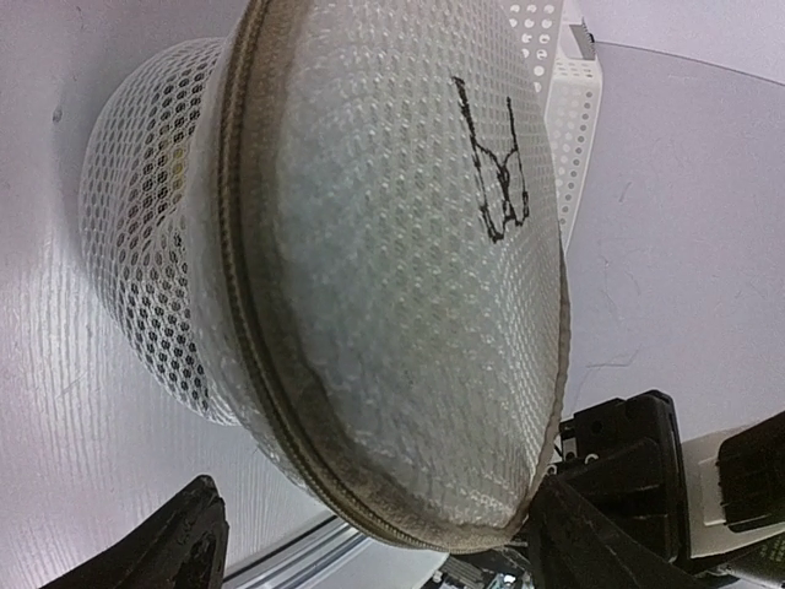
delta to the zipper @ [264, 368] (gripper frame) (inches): left 0.6, up 2.2, back 0.7
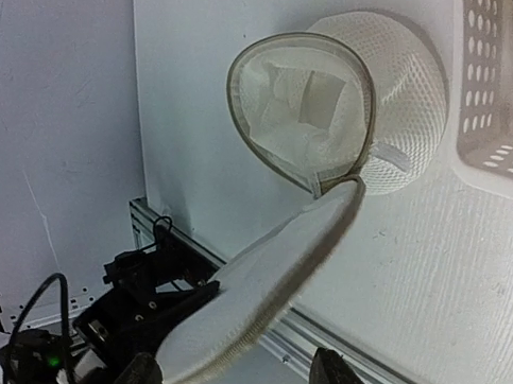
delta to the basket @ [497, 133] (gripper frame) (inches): right 7.1, up 1.2, forward 5.5
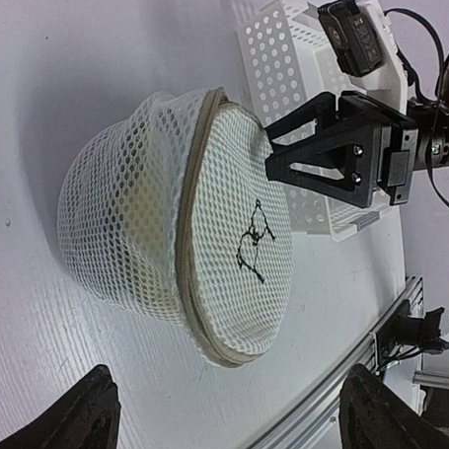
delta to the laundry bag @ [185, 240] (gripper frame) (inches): left 0.8, up 0.6, forward 2.6
